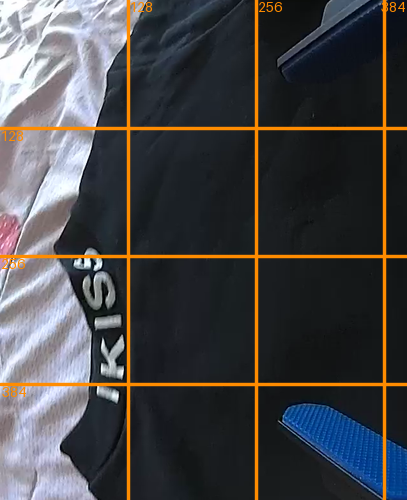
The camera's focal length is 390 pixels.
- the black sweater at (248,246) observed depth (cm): 18
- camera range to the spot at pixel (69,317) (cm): 26
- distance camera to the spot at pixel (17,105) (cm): 31
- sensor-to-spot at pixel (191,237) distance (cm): 20
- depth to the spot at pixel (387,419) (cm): 13
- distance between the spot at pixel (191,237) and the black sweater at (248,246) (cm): 3
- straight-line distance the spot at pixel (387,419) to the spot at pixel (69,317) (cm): 21
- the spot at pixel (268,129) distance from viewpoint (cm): 19
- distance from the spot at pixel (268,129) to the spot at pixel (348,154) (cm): 4
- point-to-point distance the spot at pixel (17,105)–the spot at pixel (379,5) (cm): 33
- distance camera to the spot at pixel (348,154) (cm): 16
